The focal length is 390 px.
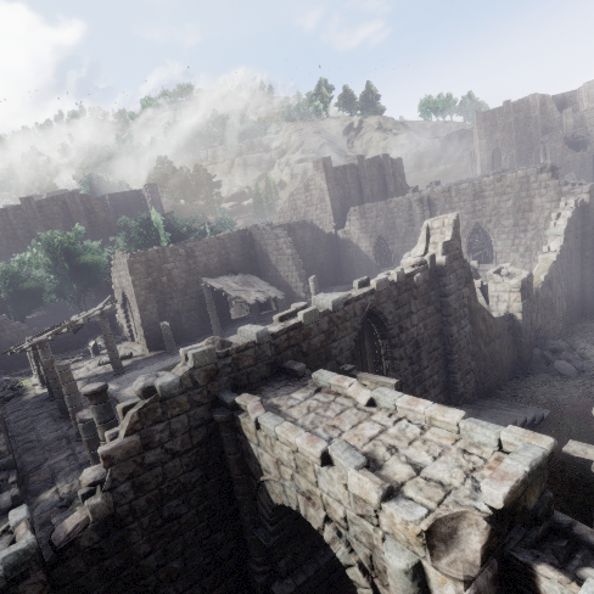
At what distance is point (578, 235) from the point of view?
2286 cm

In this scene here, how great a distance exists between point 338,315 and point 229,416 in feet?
13.7

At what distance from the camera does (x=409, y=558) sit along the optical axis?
4449mm

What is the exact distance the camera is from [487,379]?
1644cm

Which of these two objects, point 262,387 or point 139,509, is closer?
point 139,509

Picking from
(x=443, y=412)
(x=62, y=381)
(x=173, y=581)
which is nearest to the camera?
(x=443, y=412)

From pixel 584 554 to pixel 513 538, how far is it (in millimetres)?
934

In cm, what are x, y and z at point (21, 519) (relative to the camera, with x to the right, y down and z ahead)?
(-482, 388, 642)

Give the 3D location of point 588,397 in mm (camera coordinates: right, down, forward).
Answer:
(11070, 3867, 15273)

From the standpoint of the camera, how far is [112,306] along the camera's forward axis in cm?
2236

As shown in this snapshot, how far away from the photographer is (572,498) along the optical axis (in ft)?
34.0

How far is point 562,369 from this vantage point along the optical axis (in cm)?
1733

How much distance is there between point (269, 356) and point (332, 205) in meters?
30.6

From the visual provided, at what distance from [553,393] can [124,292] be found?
87.6ft

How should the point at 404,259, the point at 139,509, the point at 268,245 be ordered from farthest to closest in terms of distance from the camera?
the point at 268,245 → the point at 404,259 → the point at 139,509

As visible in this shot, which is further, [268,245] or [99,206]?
[99,206]

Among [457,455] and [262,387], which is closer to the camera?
[457,455]

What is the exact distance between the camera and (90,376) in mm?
23708

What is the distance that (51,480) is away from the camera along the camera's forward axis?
1286cm

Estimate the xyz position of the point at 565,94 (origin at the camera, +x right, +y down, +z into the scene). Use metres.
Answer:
(53.71, -40.53, 82.78)

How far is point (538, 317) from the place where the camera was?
19.5 m

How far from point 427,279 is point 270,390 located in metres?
7.44

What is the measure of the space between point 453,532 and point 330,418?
2.86 m
